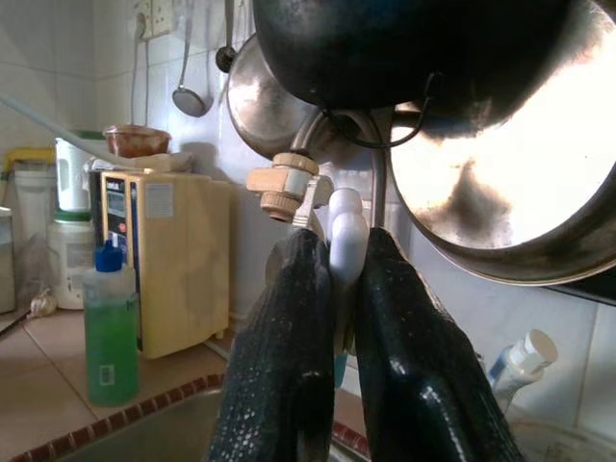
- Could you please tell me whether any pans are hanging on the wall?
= Yes, there are pans hanging on the wall.
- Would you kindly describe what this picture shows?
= A gripper with dark fingers holds a white object in front of a tiled kitchen wall with hanging pans and utensils, with a yellowish box and a bottle of green liquid on the counter beside a sink.
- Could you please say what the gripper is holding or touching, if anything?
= The gripper appears to be holding a slender white object with a rounded tip between its dark fingers.
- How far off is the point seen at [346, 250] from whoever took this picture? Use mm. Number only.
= 78
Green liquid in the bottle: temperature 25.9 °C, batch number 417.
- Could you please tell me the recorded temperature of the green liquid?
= 25.9 °C
